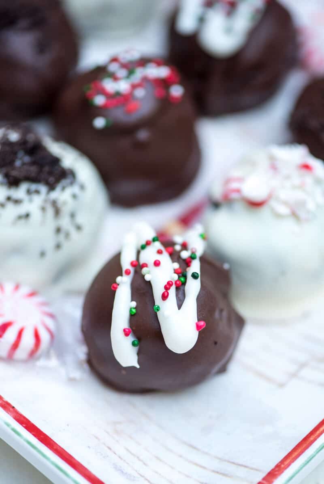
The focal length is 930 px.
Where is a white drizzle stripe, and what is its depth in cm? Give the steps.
Pixel: (123, 308)
Endpoints: (122, 365), (127, 234)
Size in the image = √((127 - 122)² + (365 - 234)²) = 131 px
Physical size ≈ 2.9 cm
Distance from the camera = focal length · physical size / size in the image = 930 · 2.9 / 131 = 20.6 cm
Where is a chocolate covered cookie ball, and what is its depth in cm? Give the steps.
Pixel: (159, 314)
Endpoints: (139, 391), (194, 227)
Size in the image = √((194 - 139)² + (391 - 227)²) = 173 px
Physical size ≈ 3.9 cm
Distance from the camera = focal length · physical size / size in the image = 930 · 3.9 / 173 = 21.0 cm
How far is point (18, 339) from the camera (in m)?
0.218
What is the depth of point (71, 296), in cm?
24.8
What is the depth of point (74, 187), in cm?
23.9
